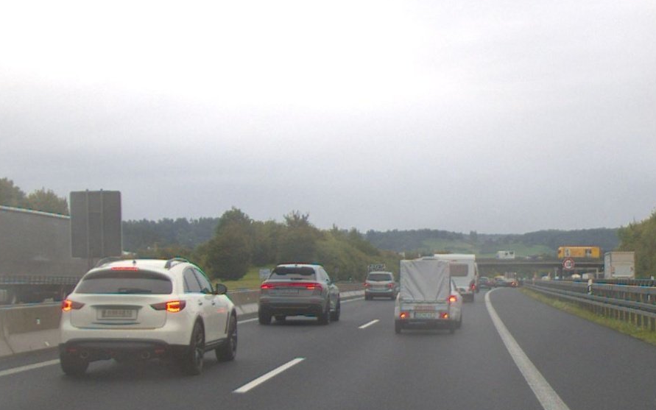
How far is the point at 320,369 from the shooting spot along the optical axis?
61.2ft

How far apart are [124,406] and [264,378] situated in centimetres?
376

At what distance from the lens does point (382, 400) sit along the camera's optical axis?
47.0 feet

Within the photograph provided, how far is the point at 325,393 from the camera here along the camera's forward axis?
1491cm

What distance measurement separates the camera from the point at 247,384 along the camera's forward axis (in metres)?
16.1

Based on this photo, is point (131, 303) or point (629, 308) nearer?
point (131, 303)

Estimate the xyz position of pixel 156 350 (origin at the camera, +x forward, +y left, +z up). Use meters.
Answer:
(16.56, 2.32, -1.90)

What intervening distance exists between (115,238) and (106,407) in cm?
1773

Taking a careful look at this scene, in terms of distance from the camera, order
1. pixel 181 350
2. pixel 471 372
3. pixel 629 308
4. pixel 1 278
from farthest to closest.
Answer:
pixel 1 278
pixel 629 308
pixel 471 372
pixel 181 350

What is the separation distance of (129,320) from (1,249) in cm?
3669

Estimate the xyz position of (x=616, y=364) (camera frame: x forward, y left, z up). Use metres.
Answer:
(19.59, -4.86, -2.57)

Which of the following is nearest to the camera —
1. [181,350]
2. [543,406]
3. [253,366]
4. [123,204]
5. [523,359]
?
[543,406]

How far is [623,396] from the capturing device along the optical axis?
574 inches

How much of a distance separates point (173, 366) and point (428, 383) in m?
3.49

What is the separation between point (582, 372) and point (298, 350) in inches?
281

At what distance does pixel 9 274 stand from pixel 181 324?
37300mm

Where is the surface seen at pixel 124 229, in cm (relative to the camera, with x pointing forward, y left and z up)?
(3097, 509, -60)

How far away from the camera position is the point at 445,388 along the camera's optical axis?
620 inches

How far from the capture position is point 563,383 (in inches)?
634

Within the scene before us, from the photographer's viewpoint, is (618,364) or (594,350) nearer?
(618,364)

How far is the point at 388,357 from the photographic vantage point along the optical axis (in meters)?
21.3

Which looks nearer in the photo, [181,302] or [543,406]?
[543,406]

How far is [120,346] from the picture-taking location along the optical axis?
1652 cm
